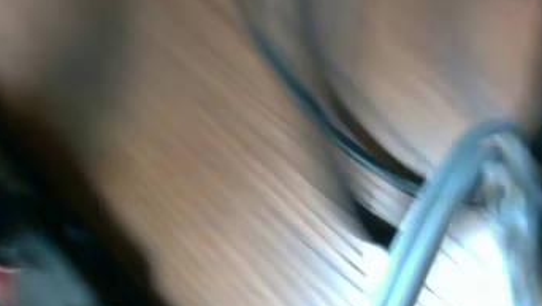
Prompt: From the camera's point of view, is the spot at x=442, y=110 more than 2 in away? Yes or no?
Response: Yes

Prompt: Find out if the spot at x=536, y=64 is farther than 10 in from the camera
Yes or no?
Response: No

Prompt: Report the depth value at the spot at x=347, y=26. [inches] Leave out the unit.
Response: 6.8

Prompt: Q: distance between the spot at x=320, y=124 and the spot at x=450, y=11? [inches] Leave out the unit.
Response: 2.1

